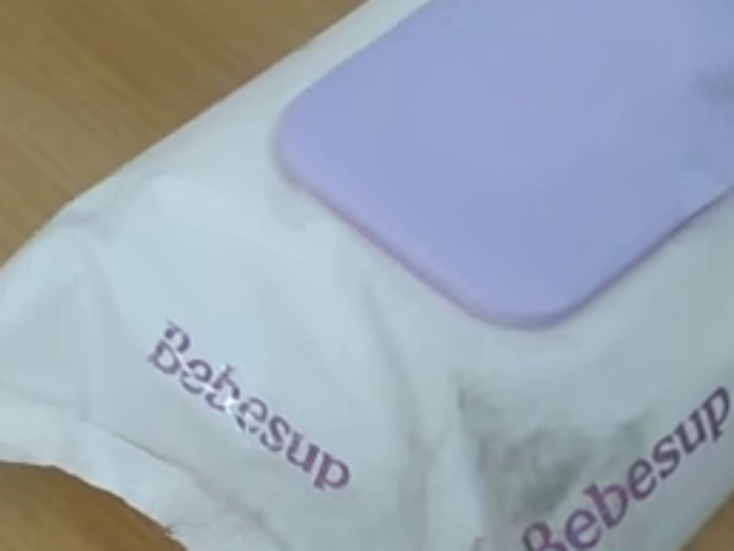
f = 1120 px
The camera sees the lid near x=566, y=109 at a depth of 20.4 cm.
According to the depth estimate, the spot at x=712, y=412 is 19.2 cm from the camera.
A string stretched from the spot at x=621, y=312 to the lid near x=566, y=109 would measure 4.1 cm.
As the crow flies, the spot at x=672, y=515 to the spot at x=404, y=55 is 9.7 cm.
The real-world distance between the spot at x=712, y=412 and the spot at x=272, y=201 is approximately 8.4 cm.
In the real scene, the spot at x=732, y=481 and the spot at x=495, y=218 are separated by 7.0 cm, point to point.
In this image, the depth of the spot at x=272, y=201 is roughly 19.4 cm.
